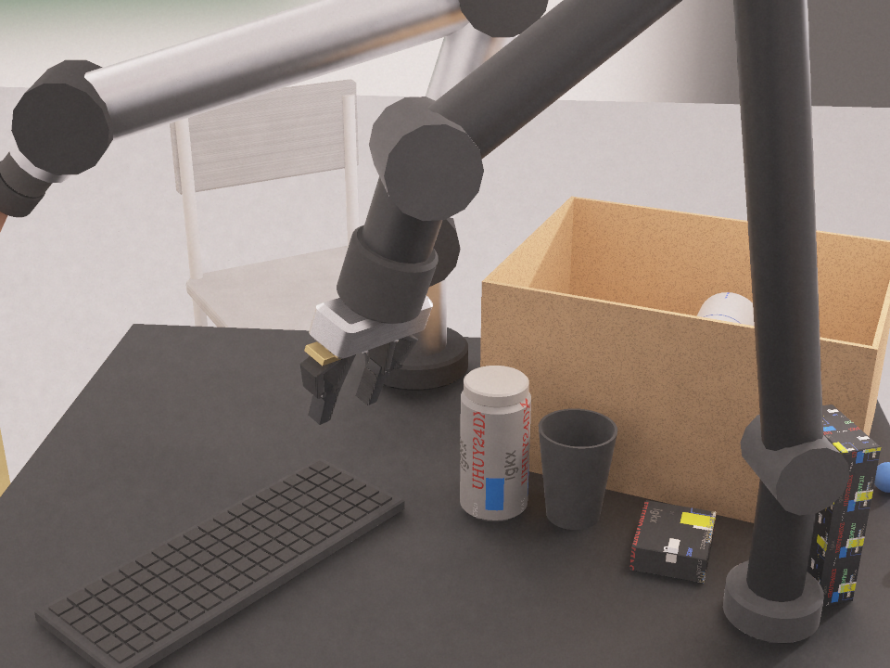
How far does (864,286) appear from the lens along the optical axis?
139.6 centimetres

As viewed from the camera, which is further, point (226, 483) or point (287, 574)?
point (226, 483)

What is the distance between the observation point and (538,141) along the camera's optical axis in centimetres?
516.8

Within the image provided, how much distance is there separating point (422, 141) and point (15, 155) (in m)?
0.73

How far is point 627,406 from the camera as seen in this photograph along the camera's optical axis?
49.20 inches

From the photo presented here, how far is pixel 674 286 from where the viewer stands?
4.902 ft

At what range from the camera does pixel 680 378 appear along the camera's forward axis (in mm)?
1211

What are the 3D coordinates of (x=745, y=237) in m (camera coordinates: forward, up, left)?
(1.431, 0.115, -0.361)

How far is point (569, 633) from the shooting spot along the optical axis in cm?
108.7

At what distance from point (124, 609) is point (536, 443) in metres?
0.47

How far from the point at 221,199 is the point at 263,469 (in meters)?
3.28

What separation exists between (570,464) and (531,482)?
132 millimetres

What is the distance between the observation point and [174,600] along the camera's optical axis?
1102mm

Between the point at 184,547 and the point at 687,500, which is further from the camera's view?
the point at 687,500

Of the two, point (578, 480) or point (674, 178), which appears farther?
point (674, 178)

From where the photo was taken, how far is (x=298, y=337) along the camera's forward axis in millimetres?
1644

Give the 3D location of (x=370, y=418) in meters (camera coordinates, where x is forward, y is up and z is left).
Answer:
(1.440, -0.102, 0.090)
